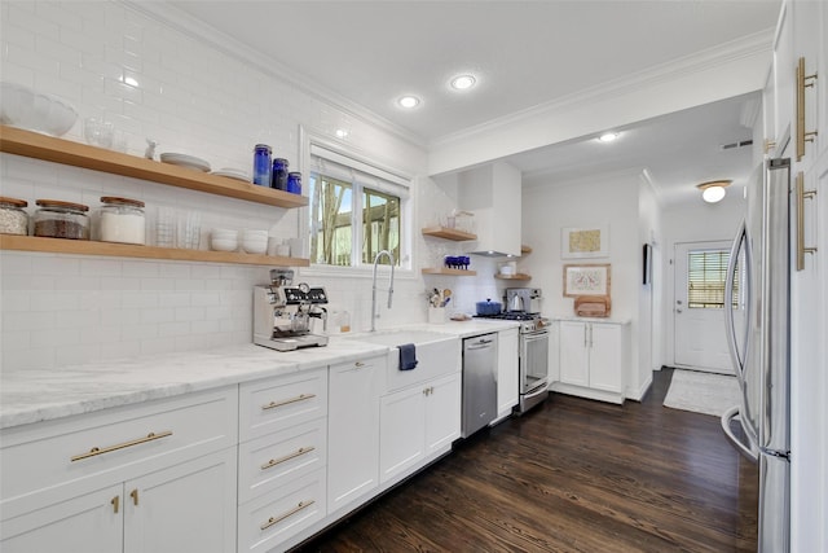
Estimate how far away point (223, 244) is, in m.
1.909
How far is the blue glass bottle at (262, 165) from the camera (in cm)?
205.5
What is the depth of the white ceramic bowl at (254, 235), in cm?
200.8
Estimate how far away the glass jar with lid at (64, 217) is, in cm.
141.2
